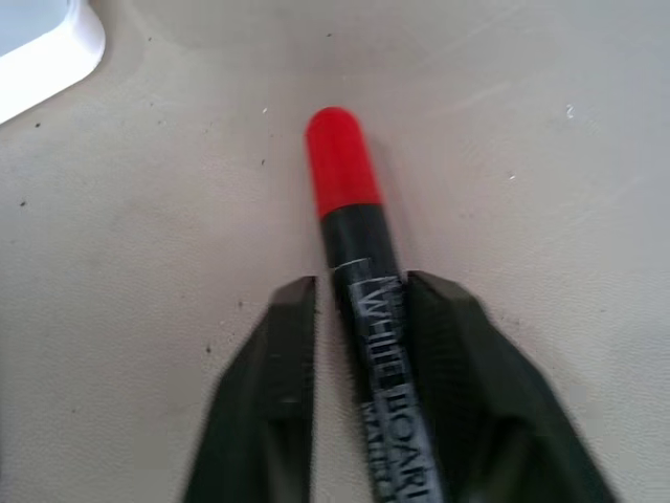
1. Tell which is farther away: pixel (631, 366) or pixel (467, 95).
pixel (467, 95)
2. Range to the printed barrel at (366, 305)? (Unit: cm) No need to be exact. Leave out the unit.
9
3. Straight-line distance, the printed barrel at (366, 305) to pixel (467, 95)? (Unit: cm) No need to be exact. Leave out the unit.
8
